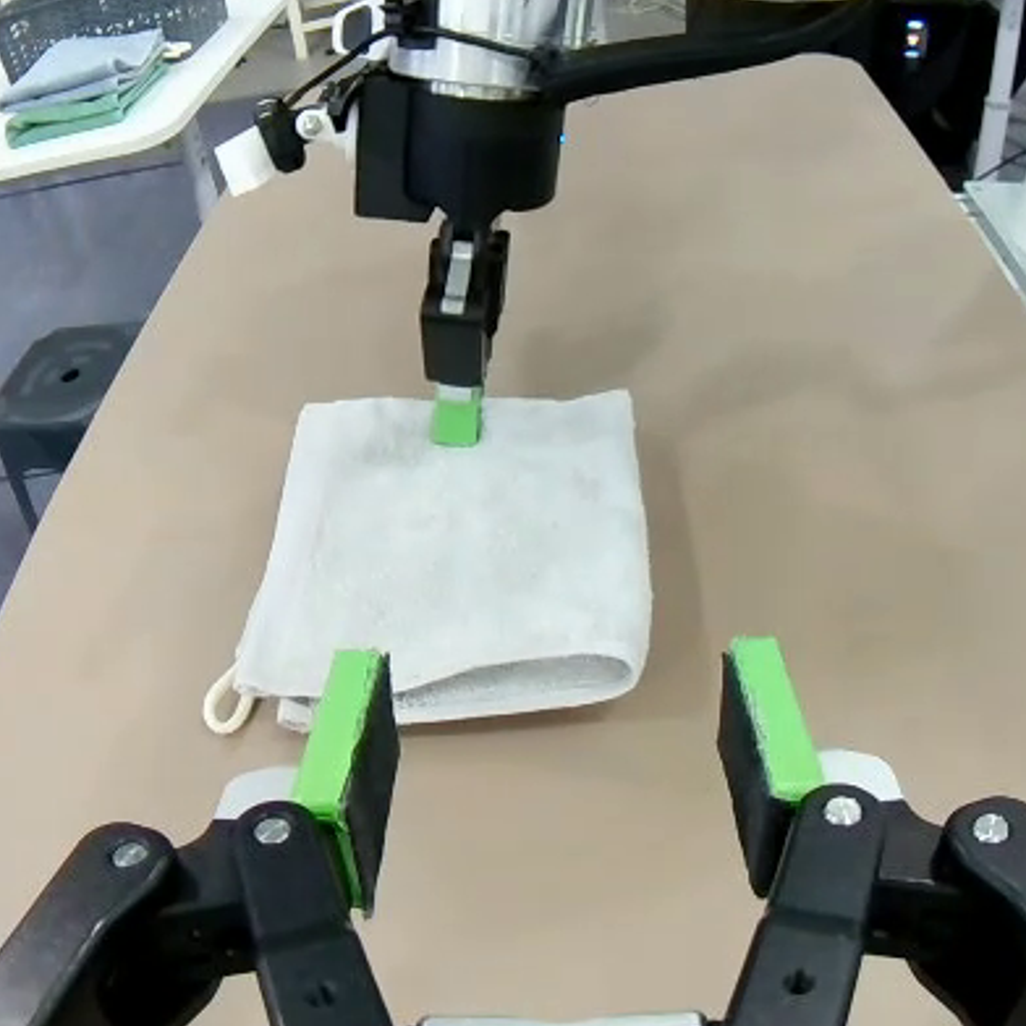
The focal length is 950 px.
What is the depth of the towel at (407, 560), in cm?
45.4
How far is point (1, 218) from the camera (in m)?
2.915
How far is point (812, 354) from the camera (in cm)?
53.8
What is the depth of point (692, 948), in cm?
29.9
